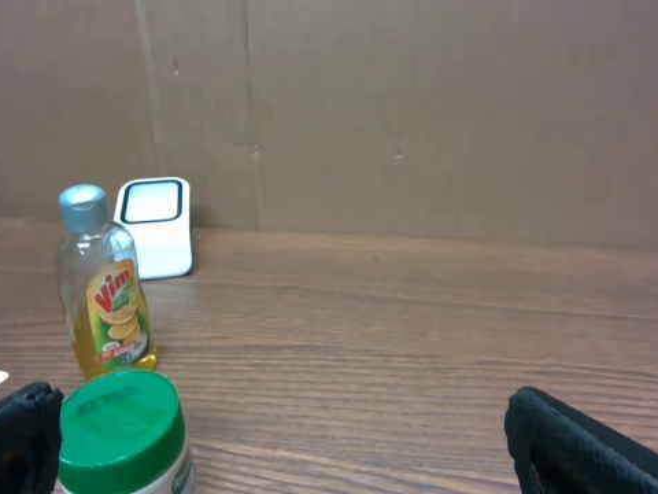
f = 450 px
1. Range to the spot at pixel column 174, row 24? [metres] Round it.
0.55 m
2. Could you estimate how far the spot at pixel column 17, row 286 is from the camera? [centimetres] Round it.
49 cm
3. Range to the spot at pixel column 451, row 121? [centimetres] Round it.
56 cm
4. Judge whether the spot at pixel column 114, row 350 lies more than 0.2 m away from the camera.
Yep
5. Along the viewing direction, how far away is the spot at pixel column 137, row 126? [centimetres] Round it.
61 cm
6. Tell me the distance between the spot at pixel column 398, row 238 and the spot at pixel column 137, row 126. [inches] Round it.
16 in
